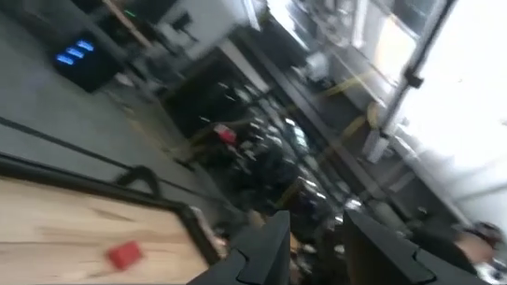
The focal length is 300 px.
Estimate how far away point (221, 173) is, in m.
4.747
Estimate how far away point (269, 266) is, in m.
0.065
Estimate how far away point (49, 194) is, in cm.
40.8
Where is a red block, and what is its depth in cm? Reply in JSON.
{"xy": [125, 253], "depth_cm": 44.5}
